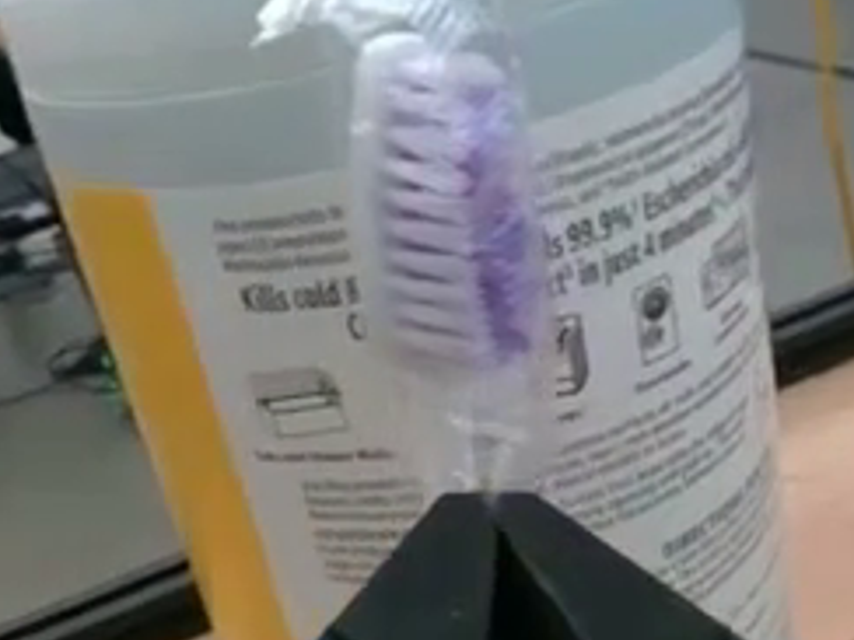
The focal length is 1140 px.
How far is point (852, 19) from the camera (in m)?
3.828
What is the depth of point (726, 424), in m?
0.162
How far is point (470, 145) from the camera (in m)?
0.116
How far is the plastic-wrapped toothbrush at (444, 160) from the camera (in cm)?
11.9
